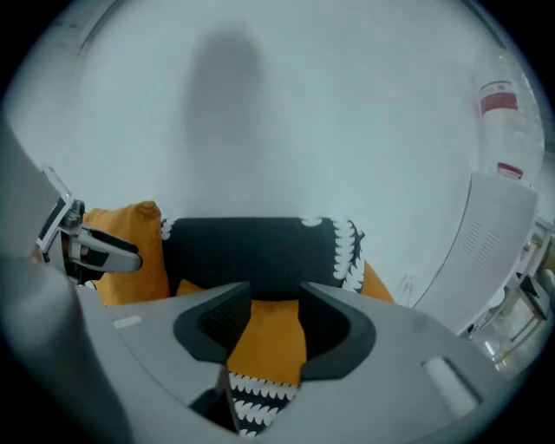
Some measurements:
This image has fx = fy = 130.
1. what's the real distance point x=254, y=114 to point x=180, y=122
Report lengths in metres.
0.193 metres
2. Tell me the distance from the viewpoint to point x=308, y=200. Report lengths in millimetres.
287 millimetres
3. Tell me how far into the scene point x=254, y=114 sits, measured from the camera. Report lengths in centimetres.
22.7 centimetres
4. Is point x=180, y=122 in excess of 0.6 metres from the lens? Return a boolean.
false
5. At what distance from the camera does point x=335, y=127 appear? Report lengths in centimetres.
22.2 centimetres
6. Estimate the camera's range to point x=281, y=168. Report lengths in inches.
10.5 inches
